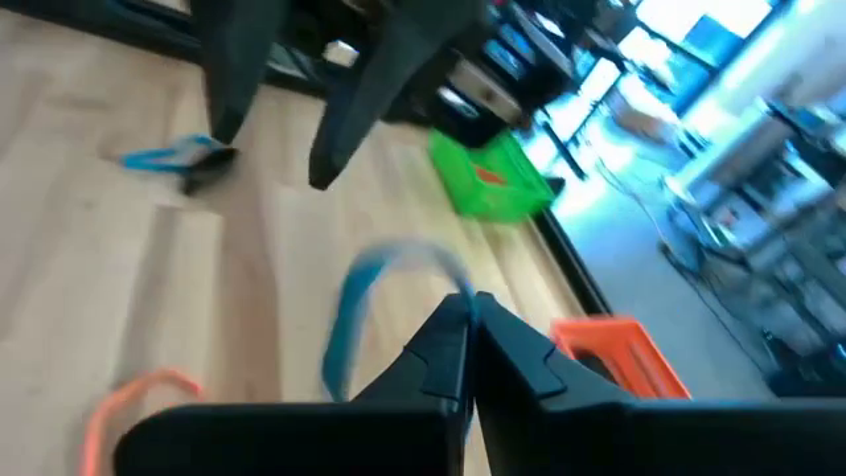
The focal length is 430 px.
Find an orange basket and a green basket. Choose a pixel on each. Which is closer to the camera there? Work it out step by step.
Orange basket: pixel (612, 341), depth ≈ 39.1 cm
Green basket: pixel (509, 200), depth ≈ 47.8 cm
Compare the depths: 39.1 < 47.8
Closer to the camera: orange basket
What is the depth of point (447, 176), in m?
0.51
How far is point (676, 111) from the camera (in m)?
3.86
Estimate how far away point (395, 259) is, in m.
0.39
